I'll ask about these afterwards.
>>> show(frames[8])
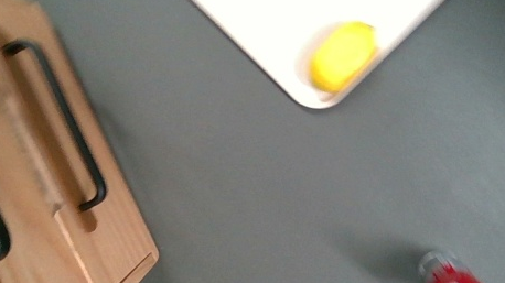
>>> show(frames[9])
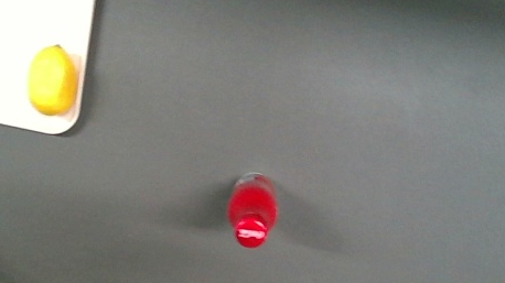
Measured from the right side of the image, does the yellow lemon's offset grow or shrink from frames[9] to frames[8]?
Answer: shrink
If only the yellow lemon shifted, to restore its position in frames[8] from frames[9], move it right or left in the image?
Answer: right
